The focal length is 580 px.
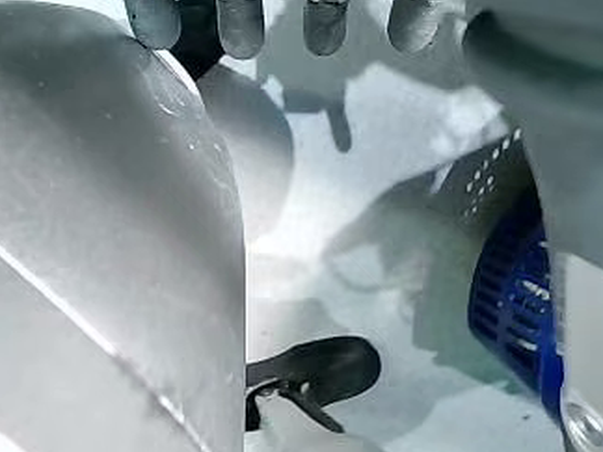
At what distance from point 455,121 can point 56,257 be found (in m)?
0.646

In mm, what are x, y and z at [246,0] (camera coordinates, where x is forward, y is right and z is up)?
(154, -15, 61)

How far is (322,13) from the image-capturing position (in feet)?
0.546

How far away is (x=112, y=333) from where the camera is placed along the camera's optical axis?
0.072 metres

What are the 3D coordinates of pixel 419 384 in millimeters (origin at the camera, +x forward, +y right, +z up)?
(760, 149, -199)

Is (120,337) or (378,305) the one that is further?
(378,305)

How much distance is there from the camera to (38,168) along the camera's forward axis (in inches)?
3.17

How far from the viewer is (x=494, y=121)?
68.1cm

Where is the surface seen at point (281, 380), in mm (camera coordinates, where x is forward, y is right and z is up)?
(598, -20, -154)

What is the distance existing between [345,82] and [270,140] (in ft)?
0.343

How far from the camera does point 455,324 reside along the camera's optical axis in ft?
2.441

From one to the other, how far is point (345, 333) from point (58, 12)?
0.616 m

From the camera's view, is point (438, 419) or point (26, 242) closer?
point (26, 242)

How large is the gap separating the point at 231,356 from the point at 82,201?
1.42 inches

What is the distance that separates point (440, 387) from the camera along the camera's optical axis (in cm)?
76.7

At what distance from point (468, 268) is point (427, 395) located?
0.174 m

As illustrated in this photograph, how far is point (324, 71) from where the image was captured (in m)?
0.629

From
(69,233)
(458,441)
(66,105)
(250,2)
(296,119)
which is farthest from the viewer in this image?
(458,441)

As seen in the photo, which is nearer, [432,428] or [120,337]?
[120,337]

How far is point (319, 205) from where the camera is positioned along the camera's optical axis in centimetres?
66.9

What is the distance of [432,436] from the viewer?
78.9 cm

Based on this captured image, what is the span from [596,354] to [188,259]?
0.061 meters

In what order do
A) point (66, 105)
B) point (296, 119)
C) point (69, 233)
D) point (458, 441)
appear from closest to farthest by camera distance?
point (69, 233) < point (66, 105) < point (296, 119) < point (458, 441)
